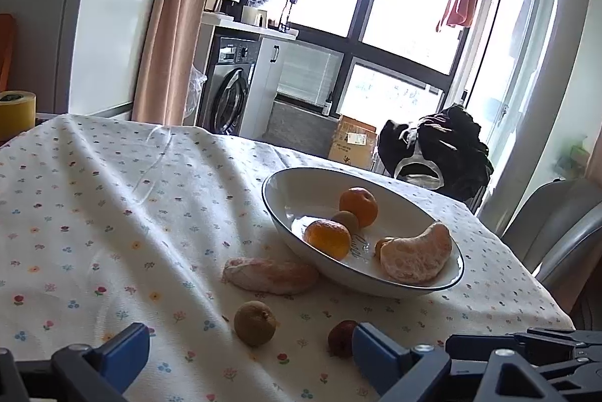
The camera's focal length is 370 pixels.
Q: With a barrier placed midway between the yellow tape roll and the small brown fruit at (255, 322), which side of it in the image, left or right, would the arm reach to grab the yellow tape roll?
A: left
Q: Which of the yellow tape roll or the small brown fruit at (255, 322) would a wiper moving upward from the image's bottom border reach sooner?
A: the small brown fruit
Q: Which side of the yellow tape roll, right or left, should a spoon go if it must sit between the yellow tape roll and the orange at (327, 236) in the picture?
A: right
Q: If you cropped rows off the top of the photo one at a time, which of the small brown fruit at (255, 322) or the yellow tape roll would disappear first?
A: the yellow tape roll
